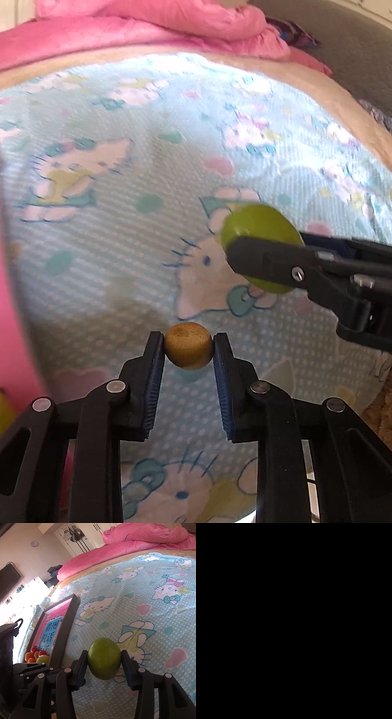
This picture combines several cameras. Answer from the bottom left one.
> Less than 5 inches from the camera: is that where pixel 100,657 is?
yep
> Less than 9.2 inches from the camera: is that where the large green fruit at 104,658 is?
yep
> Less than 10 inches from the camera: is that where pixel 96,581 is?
nope
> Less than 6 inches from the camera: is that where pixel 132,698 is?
yep
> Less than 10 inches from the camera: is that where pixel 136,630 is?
yep
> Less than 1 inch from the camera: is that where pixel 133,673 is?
nope
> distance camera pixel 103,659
3.7 inches
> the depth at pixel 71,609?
11.0 inches
